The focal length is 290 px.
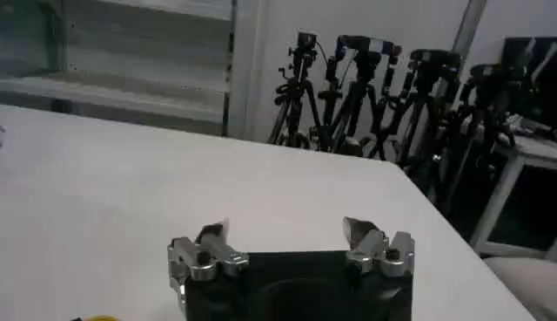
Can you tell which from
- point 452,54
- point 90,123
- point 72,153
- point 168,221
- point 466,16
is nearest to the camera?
point 168,221

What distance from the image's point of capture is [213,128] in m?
1.46

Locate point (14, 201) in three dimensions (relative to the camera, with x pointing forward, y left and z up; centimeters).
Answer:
(35.5, 33.3, -4.3)

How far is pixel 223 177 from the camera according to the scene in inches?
19.49

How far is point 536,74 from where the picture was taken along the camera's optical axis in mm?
1246

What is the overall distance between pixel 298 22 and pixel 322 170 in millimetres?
1170

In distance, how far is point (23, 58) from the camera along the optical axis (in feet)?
4.04

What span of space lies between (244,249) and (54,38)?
161.4cm

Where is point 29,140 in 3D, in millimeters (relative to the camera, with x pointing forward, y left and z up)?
(517, 459, 46)

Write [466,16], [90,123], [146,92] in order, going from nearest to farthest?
[90,123] → [146,92] → [466,16]

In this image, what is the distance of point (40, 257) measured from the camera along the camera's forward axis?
0.28 metres

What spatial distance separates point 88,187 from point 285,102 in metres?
0.88

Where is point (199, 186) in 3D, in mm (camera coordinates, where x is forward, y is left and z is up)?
(457, 131, -32)

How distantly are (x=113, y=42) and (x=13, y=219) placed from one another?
52.45 inches

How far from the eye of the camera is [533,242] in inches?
59.19

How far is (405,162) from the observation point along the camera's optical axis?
3.987 feet

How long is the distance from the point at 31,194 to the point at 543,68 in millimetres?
1766

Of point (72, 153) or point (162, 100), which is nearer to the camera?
point (72, 153)

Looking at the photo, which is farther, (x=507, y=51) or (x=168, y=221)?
(x=507, y=51)

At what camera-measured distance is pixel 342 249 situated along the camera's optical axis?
0.36 m

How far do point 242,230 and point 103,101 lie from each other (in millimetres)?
1030

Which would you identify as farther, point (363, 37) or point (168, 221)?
point (363, 37)

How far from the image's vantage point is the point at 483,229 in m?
1.28
